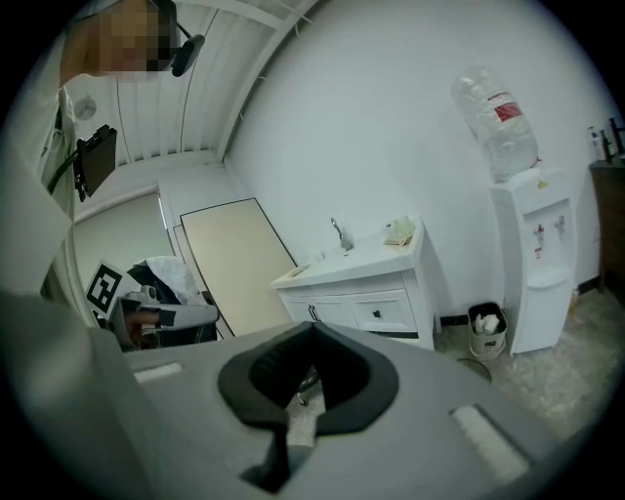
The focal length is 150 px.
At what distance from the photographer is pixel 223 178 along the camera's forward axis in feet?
6.319

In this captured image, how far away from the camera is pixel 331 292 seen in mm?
726

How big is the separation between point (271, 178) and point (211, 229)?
81.7 centimetres

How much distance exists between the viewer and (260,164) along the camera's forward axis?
4.842ft

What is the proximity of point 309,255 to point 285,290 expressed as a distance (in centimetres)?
50.3

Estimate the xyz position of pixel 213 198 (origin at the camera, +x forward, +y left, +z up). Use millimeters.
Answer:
(1742, 1378, 695)

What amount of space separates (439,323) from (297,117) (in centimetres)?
190.7

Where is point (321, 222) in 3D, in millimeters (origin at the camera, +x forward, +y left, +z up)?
(1208, -66, 225)

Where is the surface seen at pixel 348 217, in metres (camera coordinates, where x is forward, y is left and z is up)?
(1.032, -0.247, 0.230)

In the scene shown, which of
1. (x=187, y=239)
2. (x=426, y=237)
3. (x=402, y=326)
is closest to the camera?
(x=402, y=326)

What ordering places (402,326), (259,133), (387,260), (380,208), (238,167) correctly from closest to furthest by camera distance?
(387,260) < (402,326) < (380,208) < (259,133) < (238,167)

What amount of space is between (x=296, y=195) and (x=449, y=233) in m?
1.179

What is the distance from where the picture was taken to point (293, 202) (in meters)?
1.343

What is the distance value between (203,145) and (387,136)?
2.582 m

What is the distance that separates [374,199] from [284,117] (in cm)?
110.1

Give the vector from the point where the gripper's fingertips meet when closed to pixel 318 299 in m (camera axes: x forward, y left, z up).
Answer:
(0.710, -0.036, -0.233)

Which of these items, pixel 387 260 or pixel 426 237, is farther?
pixel 426 237

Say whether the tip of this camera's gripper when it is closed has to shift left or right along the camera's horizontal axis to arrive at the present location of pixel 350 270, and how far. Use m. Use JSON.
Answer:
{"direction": "right", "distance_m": 0.148}

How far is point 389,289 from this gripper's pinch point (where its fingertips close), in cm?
51.5

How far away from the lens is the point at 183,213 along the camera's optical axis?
4.789 feet

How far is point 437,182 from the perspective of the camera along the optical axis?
0.592 meters

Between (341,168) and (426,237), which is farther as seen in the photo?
(341,168)

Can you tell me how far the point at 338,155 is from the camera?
90.2 centimetres

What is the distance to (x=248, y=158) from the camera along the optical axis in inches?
62.80

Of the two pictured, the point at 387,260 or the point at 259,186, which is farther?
the point at 259,186

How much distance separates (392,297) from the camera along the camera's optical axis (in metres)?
0.518

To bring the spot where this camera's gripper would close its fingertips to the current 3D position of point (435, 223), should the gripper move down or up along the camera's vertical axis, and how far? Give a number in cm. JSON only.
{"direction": "up", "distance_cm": 19.6}
